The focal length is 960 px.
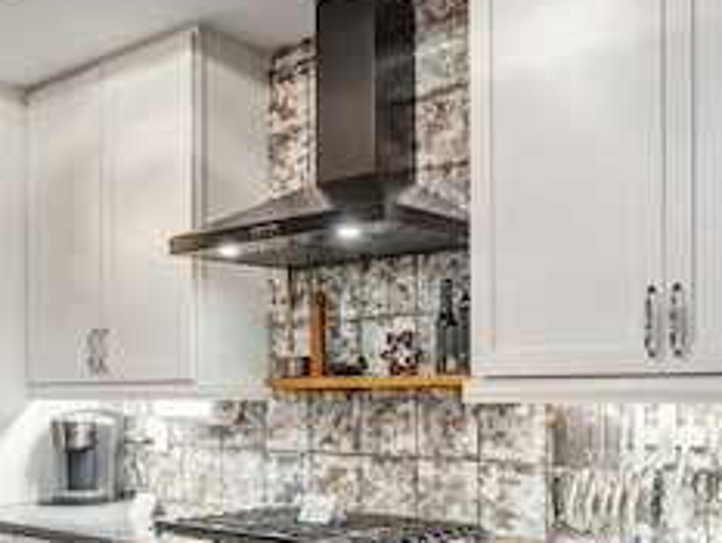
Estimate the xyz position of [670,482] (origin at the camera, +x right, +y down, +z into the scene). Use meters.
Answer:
(0.74, 0.51, 2.26)

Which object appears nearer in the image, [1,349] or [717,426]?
[717,426]

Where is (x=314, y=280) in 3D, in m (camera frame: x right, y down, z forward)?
(-0.15, 0.04, 3.15)

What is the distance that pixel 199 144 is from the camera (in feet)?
10.1

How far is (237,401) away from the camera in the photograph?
10.8ft

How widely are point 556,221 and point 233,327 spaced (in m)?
1.28

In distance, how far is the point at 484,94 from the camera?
7.67 ft

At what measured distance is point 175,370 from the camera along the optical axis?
3.01 meters

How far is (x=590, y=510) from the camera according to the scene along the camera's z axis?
7.78ft

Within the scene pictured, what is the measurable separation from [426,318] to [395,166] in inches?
17.4

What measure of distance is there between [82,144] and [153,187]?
0.47 m

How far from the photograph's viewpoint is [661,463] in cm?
228

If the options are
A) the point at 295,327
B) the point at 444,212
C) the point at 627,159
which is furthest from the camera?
the point at 295,327

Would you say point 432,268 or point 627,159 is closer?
point 627,159

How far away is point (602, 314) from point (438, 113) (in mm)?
979

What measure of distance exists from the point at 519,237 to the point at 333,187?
66cm

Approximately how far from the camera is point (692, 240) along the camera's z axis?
1961mm

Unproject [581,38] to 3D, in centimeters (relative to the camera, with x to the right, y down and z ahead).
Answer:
(48, -49, 218)

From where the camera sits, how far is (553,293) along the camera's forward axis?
2160 millimetres

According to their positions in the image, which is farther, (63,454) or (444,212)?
(63,454)

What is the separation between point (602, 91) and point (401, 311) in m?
0.99

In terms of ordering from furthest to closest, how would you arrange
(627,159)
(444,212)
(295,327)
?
(295,327) → (444,212) → (627,159)

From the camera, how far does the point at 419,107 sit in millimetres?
2883
